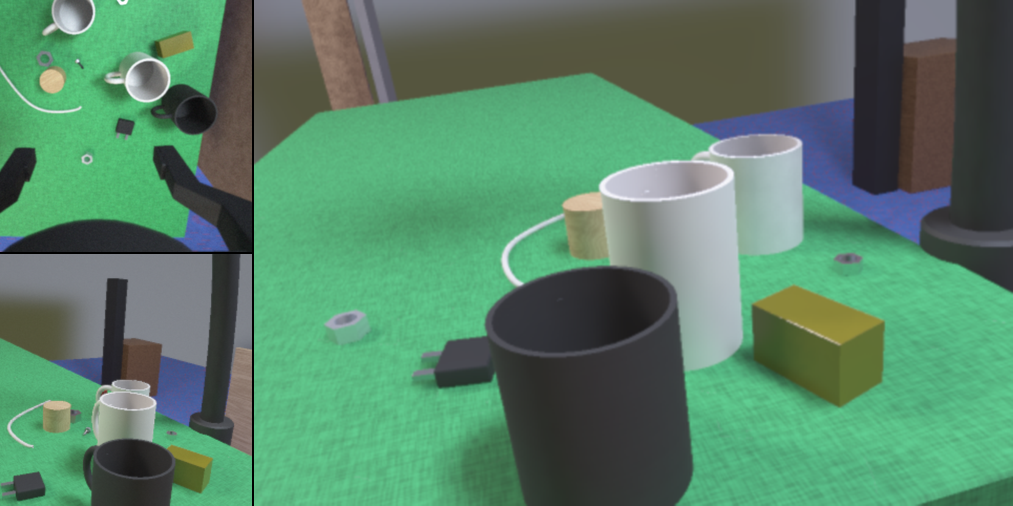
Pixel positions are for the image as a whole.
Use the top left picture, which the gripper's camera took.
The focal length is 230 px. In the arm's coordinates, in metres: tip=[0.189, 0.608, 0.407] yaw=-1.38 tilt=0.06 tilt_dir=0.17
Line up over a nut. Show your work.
Nut: at (41, 61)
Where the gripper would land: (92, 59)
Gap right in the image ≈ -0.112 m
Gap up in the image ≈ -0.001 m
Image right, in the arm's axes = (cos(yaw), sin(yaw)) = (cos(-1.38), sin(-1.38)) = (0.190, -0.982)
Image up, in the arm's axes = (-sin(yaw), cos(yaw)) = (0.982, 0.190)
Move = gap right × image right + gap up × image up = -0.112 × (0.190, -0.982) + (-0.001) × (0.982, 0.190) = (-0.022, 0.110) m
Goal = tip + move = (0.189, 0.608) + (-0.022, 0.110) = (0.167, 0.718) m
Length of the move = √((-0.022)² + 0.110²) = 0.112 m
Already lined up (within 0.02 m)? 0.112 ≥ 0.02, so no
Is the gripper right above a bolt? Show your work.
Bolt: at (79, 63)
Where the gripper would land: (92, 59)
Gap right in the image ≈ -0.030 m
Gap up in the image ≈ -0.007 m
Image right, in the arm's axes = (cos(yaw), sin(yaw)) = (cos(-1.38), sin(-1.38)) = (0.190, -0.982)
Image up, in the arm's axes = (-sin(yaw), cos(yaw)) = (0.982, 0.190)
Move = gap right × image right + gap up × image up = -0.030 × (0.190, -0.982) + (-0.007) × (0.982, 0.190) = (-0.013, 0.028) m
Goal = tip + move = (0.189, 0.608) + (-0.013, 0.028) = (0.176, 0.636) m
Length of the move = √((-0.013)² + 0.028²) = 0.031 m
Lined up (within 0.02 m)? 0.031 ≥ 0.02, so no
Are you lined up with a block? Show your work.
Block: at (174, 44)
Where the gripper would land: (92, 59)
Gap right in the image ≈ 0.165 m
Gap up in the image ≈ 0.034 m
Image right, in the arm's axes = (cos(yaw), sin(yaw)) = (cos(-1.38), sin(-1.38)) = (0.190, -0.982)
Image up, in the arm's axes = (-sin(yaw), cos(yaw)) = (0.982, 0.190)
Move = gap right × image right + gap up × image up = 0.165 × (0.190, -0.982) + 0.034 × (0.982, 0.190) = (0.065, -0.156) m
Goal = tip + move = (0.189, 0.608) + (0.065, -0.156) = (0.254, 0.452) m
Length of the move = √(0.065² + (-0.156)²) = 0.169 m
Lined up (within 0.02 m)? 0.169 ≥ 0.02, so no
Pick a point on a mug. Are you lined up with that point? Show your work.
Mug: at (71, 12)
Where the gripper would land: (92, 59)
Gap right in the image ≈ -0.043 m
Gap up in the image ≈ 0.099 m
Image right, in the arm's axes = (cos(yaw), sin(yaw)) = (cos(-1.38), sin(-1.38)) = (0.190, -0.982)
Image up, in the arm's axes = (-sin(yaw), cos(yaw)) = (0.982, 0.190)
Move = gap right × image right + gap up × image up = -0.043 × (0.190, -0.982) + 0.099 × (0.982, 0.190) = (0.089, 0.061) m
Goal = tip + move = (0.189, 0.608) + (0.089, 0.061) = (0.278, 0.669) m
Length of the move = √(0.089² + 0.061²) = 0.108 m
Lined up (within 0.02 m)? 0.108 ≥ 0.02, so no
